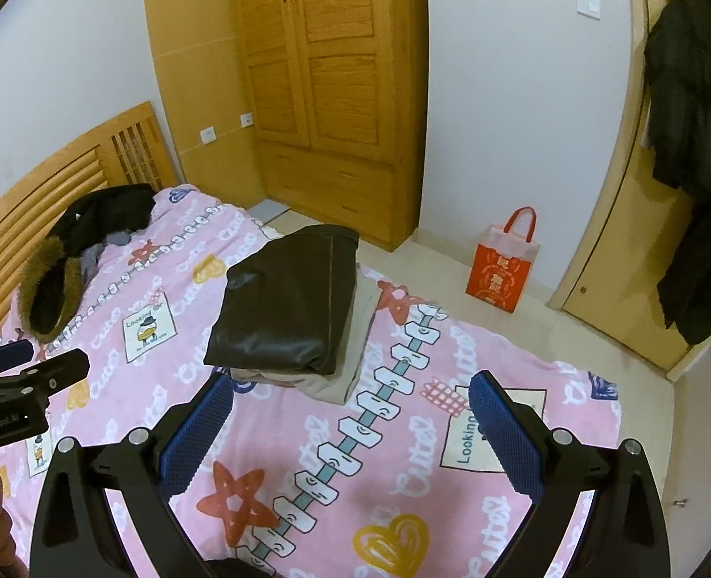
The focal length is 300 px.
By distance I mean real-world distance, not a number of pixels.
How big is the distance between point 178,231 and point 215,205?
0.181 m

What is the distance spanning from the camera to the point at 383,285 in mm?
714

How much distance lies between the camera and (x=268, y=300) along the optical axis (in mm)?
560

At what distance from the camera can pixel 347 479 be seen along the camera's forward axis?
43.1cm

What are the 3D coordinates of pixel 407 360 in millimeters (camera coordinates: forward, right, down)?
(578, 103, 143)

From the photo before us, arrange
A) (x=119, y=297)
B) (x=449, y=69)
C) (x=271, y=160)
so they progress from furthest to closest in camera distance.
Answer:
(x=271, y=160)
(x=449, y=69)
(x=119, y=297)

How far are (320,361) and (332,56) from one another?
3.910ft

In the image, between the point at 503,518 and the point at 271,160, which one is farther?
the point at 271,160

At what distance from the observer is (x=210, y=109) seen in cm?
129.6

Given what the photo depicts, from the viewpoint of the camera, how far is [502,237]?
1.194 meters

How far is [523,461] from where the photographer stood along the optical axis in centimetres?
7.1

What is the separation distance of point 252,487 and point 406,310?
48.2 cm

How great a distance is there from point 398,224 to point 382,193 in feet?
0.681

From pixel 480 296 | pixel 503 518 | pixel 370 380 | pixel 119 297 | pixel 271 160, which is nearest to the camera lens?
pixel 503 518

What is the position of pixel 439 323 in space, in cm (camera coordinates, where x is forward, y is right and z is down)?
(61.9, 17.8, 7.4)

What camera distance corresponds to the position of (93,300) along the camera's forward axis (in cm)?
76.7

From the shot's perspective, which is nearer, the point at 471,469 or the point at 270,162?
the point at 471,469

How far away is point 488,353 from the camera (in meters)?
0.551

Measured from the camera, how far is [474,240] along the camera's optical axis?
140.3cm

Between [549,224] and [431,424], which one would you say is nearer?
[431,424]

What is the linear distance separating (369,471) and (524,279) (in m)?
0.998

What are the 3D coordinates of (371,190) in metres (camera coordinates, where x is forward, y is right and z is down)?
(1.366, 0.077, -0.467)

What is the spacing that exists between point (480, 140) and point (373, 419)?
3.722 feet
